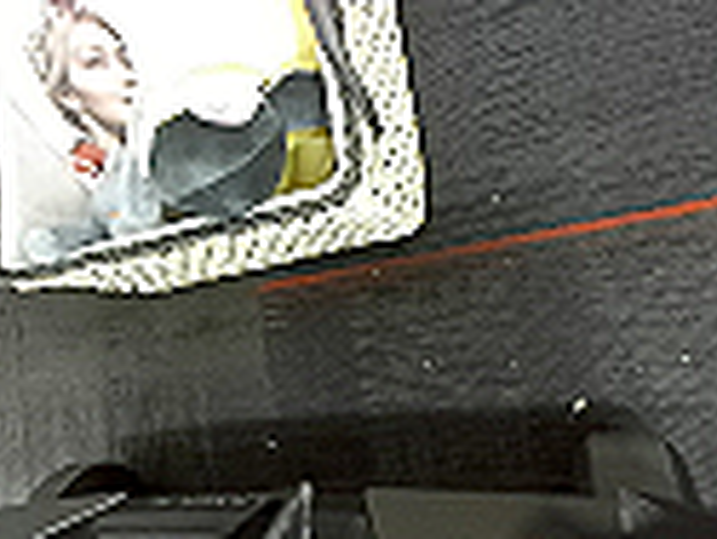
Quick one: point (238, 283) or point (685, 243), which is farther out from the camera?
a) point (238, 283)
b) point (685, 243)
a) point (238, 283)
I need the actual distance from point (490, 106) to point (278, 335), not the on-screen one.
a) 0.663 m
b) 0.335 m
b) 0.335 m
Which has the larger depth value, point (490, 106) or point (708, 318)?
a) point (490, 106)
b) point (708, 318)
a) point (490, 106)
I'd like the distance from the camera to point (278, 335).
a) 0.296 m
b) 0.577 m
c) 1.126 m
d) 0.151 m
b) 0.577 m
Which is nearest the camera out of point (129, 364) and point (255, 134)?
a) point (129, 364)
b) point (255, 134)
b) point (255, 134)
